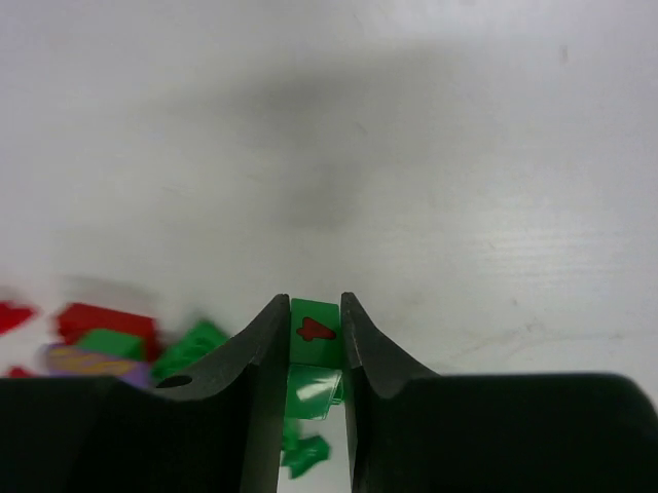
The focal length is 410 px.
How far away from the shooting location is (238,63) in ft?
0.586

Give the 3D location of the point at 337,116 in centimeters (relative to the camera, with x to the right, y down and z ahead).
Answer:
(0.3, -6.0, 18.3)

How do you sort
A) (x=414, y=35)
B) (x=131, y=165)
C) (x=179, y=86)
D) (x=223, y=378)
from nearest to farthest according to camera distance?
(x=223, y=378) < (x=414, y=35) < (x=179, y=86) < (x=131, y=165)

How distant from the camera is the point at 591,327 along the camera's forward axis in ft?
0.704

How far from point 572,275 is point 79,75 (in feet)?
0.853

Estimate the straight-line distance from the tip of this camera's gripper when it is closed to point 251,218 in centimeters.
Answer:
8.2

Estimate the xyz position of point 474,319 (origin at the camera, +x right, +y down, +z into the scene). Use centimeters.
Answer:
(7.9, 3.9, 22.3)

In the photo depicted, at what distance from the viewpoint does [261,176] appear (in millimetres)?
202

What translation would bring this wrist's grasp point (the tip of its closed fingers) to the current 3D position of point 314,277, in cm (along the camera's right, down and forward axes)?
(-0.4, -0.4, 7.6)

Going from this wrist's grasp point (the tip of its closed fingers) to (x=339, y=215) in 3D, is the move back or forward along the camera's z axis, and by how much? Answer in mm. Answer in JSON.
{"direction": "forward", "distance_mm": 56}

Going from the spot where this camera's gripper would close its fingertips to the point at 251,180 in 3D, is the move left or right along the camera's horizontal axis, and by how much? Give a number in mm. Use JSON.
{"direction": "left", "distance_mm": 35}

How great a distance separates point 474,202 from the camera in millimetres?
192

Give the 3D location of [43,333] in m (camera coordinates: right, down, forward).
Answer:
(-0.202, 0.059, 0.282)

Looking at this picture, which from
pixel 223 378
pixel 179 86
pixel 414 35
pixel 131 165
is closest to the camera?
pixel 223 378

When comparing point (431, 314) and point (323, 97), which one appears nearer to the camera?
point (323, 97)

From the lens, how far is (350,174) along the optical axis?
195 millimetres

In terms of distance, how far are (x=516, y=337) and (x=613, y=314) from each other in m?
0.049

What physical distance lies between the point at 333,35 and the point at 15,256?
9.26 inches

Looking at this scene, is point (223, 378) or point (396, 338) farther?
point (396, 338)

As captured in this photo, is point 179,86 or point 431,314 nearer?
point 179,86

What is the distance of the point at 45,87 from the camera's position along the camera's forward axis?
0.197 m

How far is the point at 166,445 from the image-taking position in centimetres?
3.1

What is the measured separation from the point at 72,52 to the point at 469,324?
0.241 metres

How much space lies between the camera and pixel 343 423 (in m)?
0.032

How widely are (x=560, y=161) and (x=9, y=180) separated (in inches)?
11.28

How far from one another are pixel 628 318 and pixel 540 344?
4.5 cm

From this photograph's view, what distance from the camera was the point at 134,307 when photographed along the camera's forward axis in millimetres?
257
